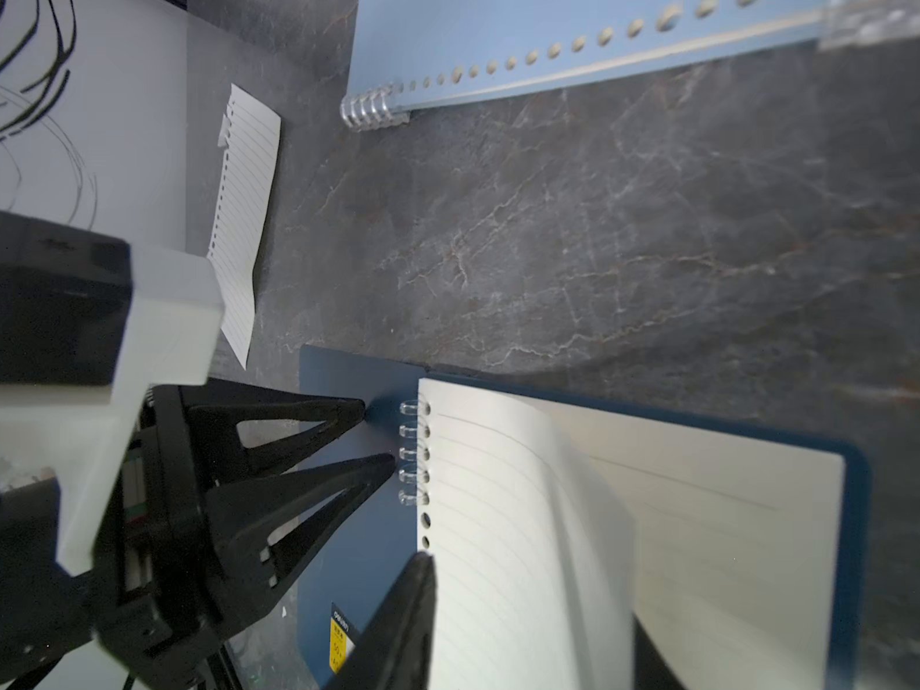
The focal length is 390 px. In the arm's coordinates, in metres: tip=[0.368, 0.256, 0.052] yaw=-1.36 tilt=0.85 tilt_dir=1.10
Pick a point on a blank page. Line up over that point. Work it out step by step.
Blank page: pixel (528, 536)
Where the gripper would land: (592, 517)
Gap right in the picture ≈ -0.026 m
Gap up in the picture ≈ -0.013 m
Picture right, in the arm's axes = (cos(yaw), sin(yaw)) = (cos(-1.36), sin(-1.36)) = (0.209, -0.978)
Picture up, in the arm's axes = (-sin(yaw), cos(yaw)) = (0.978, 0.209)
Move = gap right · picture right + gap up · picture up = -0.026 · (0.209, -0.978) + (-0.013) · (0.978, 0.209) = (-0.018, 0.023) m
Target = tip + move = (0.368, 0.256) + (-0.018, 0.023) = (0.350, 0.279) m
Distance to move = √((-0.018)² + 0.023²) = 0.029 m
Lined up before moving (within 0.02 m)? 0.029 ≥ 0.02, so no
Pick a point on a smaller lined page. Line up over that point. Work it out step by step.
Smaller lined page: pixel (253, 124)
Where the gripper would land: (592, 517)
Gap right in the picture ≈ -0.312 m
Gap up in the picture ≈ 0.230 m
Picture right, in the arm's axes = (cos(yaw), sin(yaw)) = (cos(-1.36), sin(-1.36)) = (0.209, -0.978)
Picture up, in the arm's axes = (-sin(yaw), cos(yaw)) = (0.978, 0.209)
Move = gap right · picture right + gap up · picture up = -0.312 · (0.209, -0.978) + 0.230 · (0.978, 0.209) = (0.160, 0.353) m
Target = tip + move = (0.368, 0.256) + (0.160, 0.353) = (0.528, 0.609) m
Distance to move = √(0.160² + 0.353²) = 0.388 m
Lined up before moving (within 0.02 m)? 0.388 ≥ 0.02, so no
